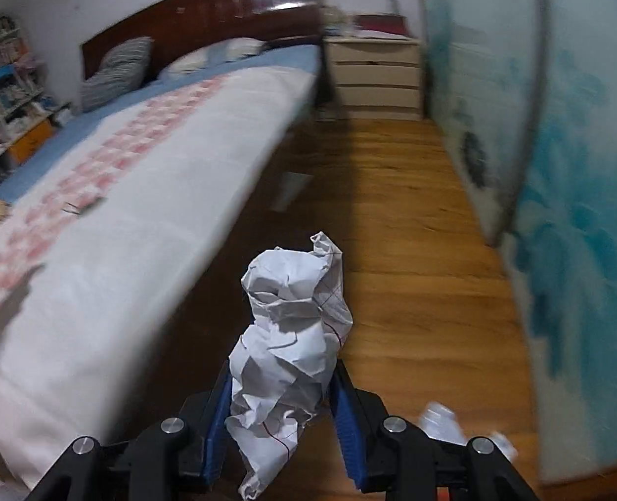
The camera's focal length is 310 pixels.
Looking through the camera, the crumpled white paper ball seen at (292, 346) is about 9.2 centimeters away.
The real-world distance between the striped pillow seen at (116, 71) and the crumpled white paper ball seen at (292, 346) is approximately 213.0 centimeters.
The real-world distance between the bed seen at (144, 232) and the wood floor seen at (411, 262) is approximately 76.1 centimeters.
Looking at the wood floor seen at (411, 262) and the bed seen at (144, 232), the camera sits closer to the bed.
